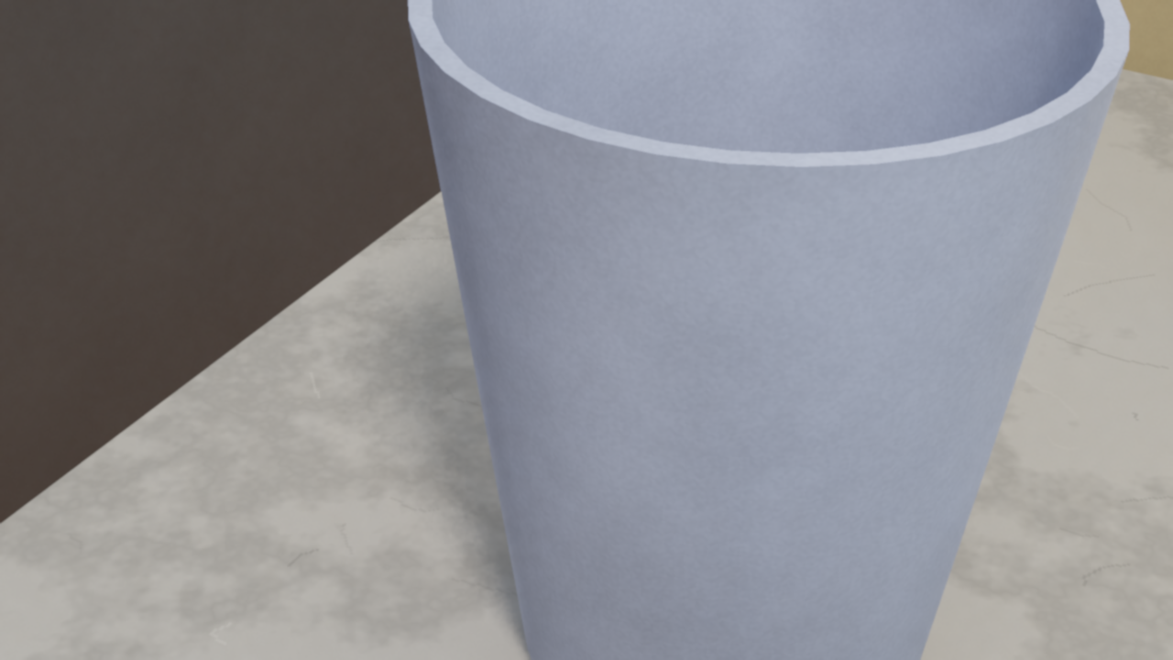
the spot at pixel (648, 472) range from camera: 22.3 cm
the spot at pixel (651, 128) distance from viewpoint: 27.7 cm
the spot at pixel (874, 412) camera distance: 21.5 cm
the spot at pixel (482, 493) to the spot at pixel (1059, 271) dist: 14.4 cm
the spot at pixel (1059, 271) camera depth: 38.0 cm
real distance the spot at pixel (672, 399) to the spot at pixel (648, 472): 1.4 cm
the spot at pixel (482, 493) distance from lens: 31.5 cm
